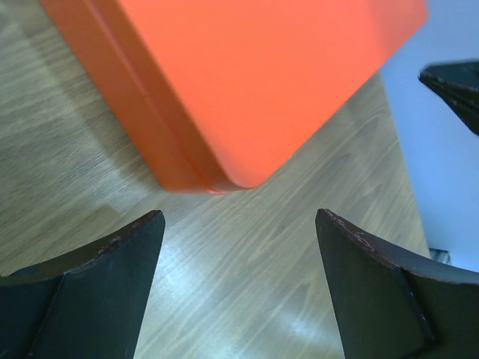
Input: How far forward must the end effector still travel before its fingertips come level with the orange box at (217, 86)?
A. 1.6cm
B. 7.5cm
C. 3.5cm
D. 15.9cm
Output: C
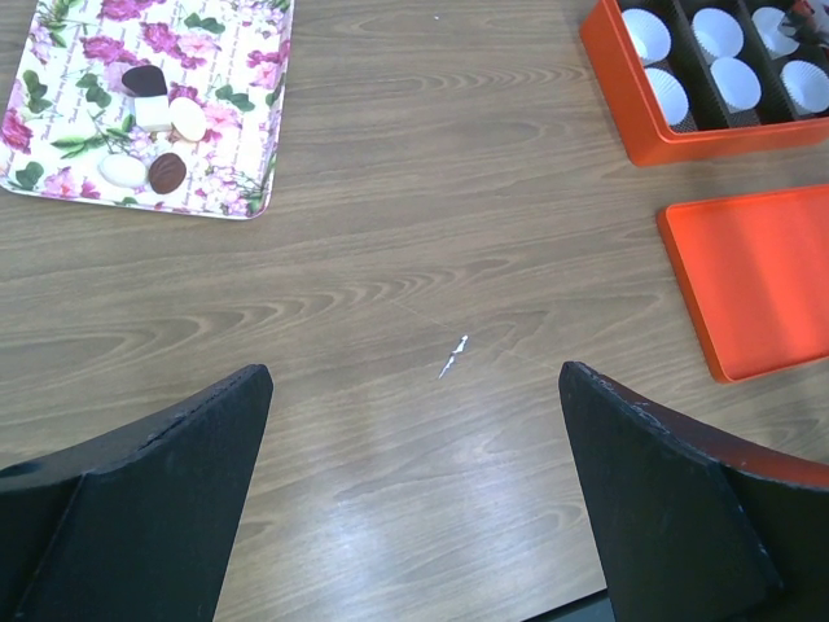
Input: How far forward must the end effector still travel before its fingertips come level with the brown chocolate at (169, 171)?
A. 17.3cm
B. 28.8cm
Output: B
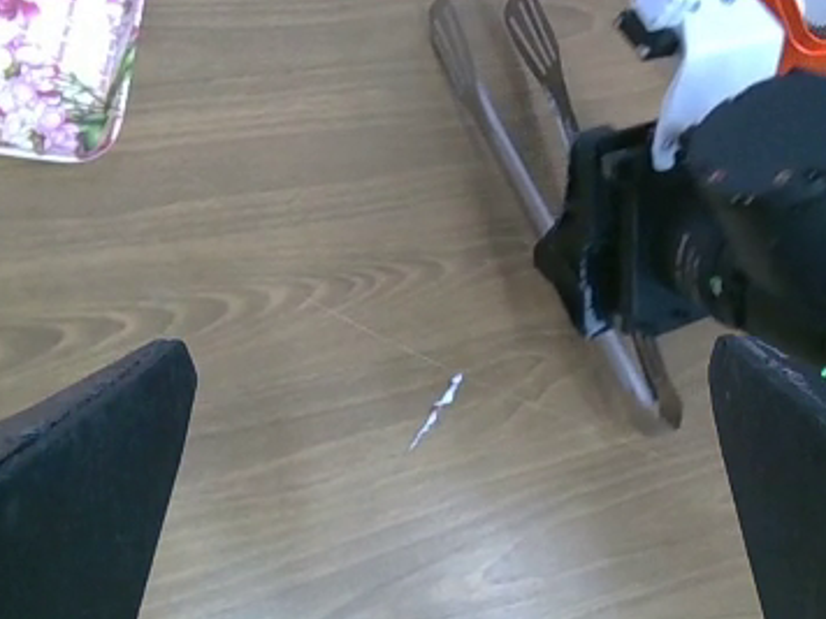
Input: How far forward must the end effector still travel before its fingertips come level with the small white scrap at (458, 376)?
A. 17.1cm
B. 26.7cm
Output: A
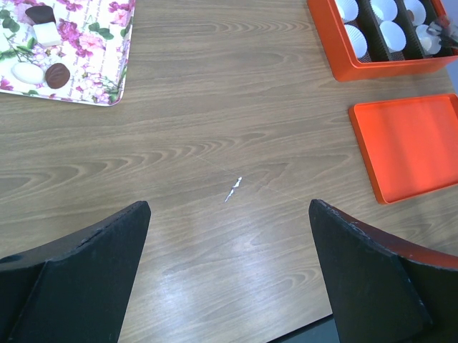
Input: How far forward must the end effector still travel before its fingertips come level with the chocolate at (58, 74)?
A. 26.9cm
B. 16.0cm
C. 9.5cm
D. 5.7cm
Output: A
